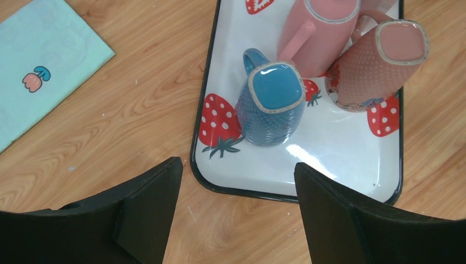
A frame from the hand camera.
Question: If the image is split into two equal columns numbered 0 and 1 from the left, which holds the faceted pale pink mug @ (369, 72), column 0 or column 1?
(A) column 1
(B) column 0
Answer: (A)

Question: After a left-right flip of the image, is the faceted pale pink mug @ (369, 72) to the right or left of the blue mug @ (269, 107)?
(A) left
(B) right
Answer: (A)

